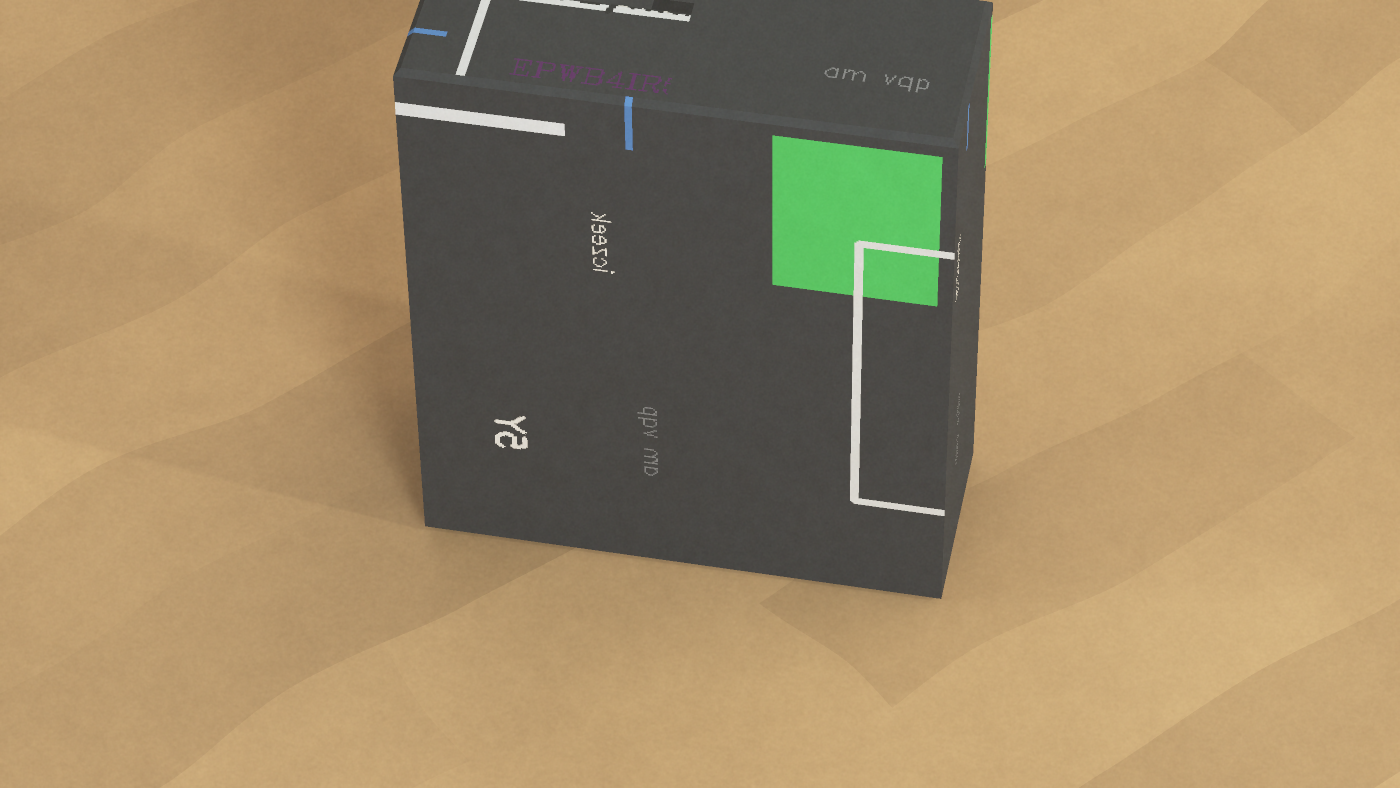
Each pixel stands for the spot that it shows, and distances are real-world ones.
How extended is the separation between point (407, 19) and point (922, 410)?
137 mm

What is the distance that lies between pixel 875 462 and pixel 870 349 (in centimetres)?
2.0

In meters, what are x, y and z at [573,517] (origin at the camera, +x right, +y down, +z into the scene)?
(-0.016, 0.016, 0.646)

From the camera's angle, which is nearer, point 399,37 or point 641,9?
point 641,9

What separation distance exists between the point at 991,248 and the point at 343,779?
126mm

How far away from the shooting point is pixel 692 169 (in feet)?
1.961

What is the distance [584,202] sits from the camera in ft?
1.985

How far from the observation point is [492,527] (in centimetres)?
65.1

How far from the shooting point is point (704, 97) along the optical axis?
23.31 inches

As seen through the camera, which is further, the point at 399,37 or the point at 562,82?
the point at 399,37

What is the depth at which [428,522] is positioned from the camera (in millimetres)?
652

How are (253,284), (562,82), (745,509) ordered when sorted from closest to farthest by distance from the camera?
1. (562,82)
2. (745,509)
3. (253,284)

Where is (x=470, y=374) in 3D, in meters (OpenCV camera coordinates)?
(-0.029, -0.002, 0.631)

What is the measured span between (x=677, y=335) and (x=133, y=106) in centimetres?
12.5

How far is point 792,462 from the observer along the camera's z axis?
2.069 feet

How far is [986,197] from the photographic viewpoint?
2.284 ft

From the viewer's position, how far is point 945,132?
58.7 cm

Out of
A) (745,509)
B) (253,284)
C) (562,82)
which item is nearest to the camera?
(562,82)

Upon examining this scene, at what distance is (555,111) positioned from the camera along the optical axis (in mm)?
595

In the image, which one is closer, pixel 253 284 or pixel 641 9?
pixel 641 9

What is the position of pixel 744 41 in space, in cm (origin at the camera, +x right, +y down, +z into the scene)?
(0.5, -4.2, 59.9)

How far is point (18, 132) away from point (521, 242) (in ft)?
0.401
